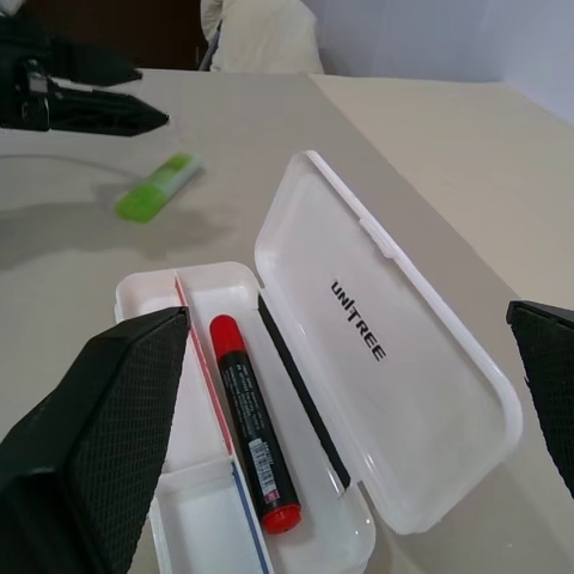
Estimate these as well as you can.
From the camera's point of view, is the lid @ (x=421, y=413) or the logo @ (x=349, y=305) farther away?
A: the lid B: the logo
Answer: B
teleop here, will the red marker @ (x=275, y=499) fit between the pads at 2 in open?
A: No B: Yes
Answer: B
